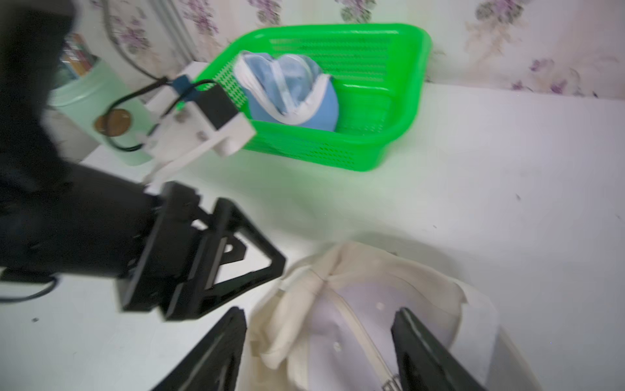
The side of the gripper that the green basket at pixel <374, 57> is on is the right.
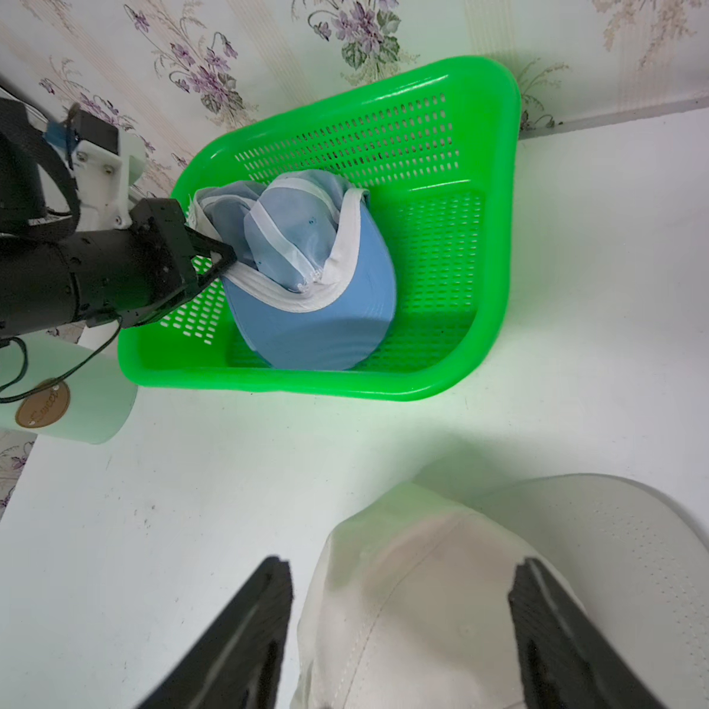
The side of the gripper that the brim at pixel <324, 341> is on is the left.
